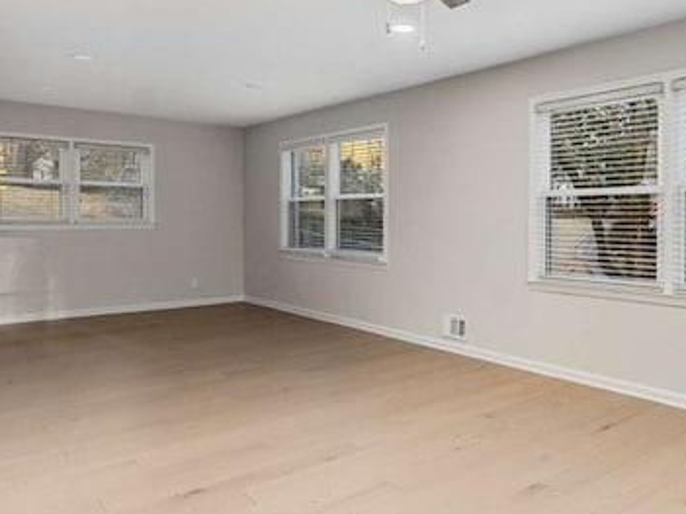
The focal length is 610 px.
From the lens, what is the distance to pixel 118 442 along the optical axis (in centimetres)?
346

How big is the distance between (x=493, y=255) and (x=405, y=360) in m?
1.12

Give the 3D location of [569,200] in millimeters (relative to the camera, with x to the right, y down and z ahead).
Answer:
(1687, -421, 4318)

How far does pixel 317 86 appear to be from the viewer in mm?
5720

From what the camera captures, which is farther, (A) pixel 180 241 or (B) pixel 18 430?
(A) pixel 180 241

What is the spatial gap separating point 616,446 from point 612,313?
1179 mm

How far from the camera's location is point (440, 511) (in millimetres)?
2507

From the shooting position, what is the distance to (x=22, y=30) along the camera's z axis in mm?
4335

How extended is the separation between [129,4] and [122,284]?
15.8 feet

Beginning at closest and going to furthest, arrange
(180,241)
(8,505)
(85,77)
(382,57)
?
(8,505) → (382,57) → (85,77) → (180,241)

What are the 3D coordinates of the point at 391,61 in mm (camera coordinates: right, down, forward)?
(394, -1547, 4703)

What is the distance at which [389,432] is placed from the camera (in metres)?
3.42

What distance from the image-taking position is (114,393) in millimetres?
4384

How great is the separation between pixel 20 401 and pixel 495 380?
3086mm

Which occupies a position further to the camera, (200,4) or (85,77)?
(85,77)

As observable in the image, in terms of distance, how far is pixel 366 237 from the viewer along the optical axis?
650 cm

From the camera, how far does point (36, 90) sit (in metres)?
6.43

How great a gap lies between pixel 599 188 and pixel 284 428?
2.60m

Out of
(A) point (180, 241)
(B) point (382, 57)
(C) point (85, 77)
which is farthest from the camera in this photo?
(A) point (180, 241)

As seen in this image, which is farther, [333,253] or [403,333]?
[333,253]

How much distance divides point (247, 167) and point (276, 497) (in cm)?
633

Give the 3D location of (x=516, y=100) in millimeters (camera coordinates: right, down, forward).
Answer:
(1365, -1227, 4556)

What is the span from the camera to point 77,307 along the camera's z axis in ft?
25.1
